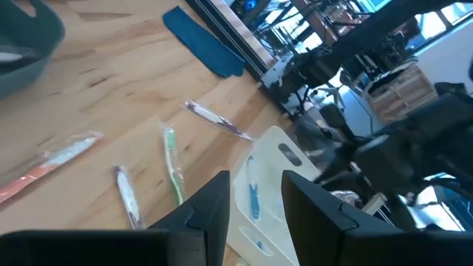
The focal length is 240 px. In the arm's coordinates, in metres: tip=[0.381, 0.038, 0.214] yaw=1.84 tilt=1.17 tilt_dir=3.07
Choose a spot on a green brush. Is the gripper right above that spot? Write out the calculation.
Green brush: at (172, 171)
Going straight down, the gripper lands at: (115, 264)
Gap right in the picture ≈ 0.039 m
Gap up in the picture ≈ 0.123 m
Picture right, in the arm's axes = (cos(yaw), sin(yaw)) = (cos(1.84), sin(1.84)) = (-0.266, 0.964)
Picture up, in the arm's axes = (-sin(yaw), cos(yaw)) = (-0.964, -0.266)
Move = gap right × picture right + gap up × picture up = 0.039 × (-0.266, 0.964) + 0.123 × (-0.964, -0.266) = (-0.129, 0.005) m
New position = tip + move = (0.381, 0.038) + (-0.129, 0.005) = (0.252, 0.043) m
Distance to move = √((-0.129)² + 0.005²) = 0.129 m
Lined up (within 0.02 m)? 0.129 ≥ 0.02, so no
